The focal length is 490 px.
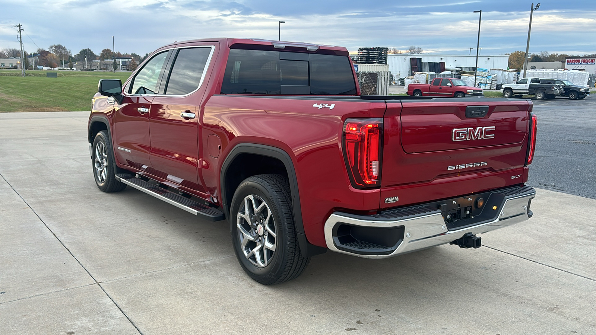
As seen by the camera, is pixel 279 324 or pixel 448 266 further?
pixel 448 266

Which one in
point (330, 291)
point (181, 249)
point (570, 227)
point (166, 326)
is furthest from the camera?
point (570, 227)

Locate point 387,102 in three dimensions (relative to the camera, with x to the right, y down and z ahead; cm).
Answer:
(56, -40, 302)

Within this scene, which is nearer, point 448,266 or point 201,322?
point 201,322

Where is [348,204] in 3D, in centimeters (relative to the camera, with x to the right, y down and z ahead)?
(32, 24, 310)

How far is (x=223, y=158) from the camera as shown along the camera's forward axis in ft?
13.5

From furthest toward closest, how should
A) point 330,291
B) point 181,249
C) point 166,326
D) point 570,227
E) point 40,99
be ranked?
point 40,99 → point 570,227 → point 181,249 → point 330,291 → point 166,326

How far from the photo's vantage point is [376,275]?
4.20m

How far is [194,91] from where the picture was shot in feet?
15.1

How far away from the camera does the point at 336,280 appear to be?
4.07 metres

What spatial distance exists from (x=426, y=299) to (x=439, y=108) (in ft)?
4.89

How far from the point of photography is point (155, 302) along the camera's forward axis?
354 cm

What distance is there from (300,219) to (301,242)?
176 mm

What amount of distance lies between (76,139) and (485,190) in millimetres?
11064

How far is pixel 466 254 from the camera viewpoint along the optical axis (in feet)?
15.7

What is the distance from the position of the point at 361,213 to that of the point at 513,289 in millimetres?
1716

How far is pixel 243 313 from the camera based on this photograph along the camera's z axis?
11.2 feet

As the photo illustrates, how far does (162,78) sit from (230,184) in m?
1.72

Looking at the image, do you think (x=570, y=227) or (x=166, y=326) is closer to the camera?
(x=166, y=326)

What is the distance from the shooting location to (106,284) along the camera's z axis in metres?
3.83

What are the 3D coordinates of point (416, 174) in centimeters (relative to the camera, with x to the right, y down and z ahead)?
(78, 5, 322)

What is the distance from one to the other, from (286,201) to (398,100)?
3.58ft

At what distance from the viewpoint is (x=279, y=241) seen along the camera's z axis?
3613 mm
